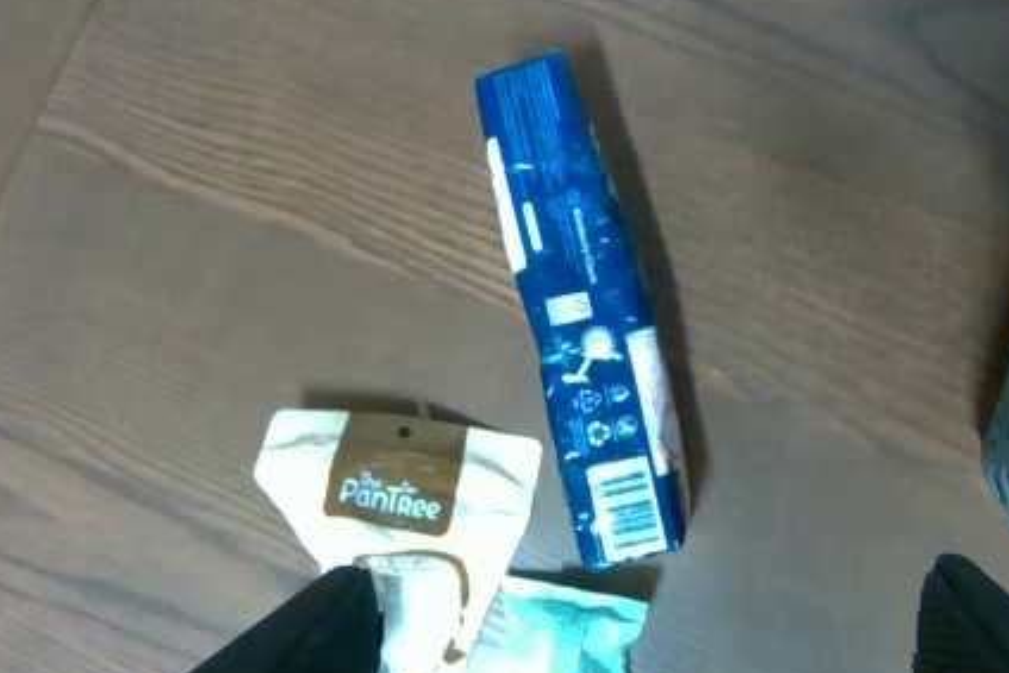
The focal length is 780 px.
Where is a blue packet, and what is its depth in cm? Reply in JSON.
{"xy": [572, 260], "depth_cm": 40.2}
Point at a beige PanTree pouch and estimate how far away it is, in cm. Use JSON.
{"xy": [398, 491], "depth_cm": 42.4}
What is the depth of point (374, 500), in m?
0.42
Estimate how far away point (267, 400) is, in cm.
48.1
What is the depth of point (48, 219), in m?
0.52
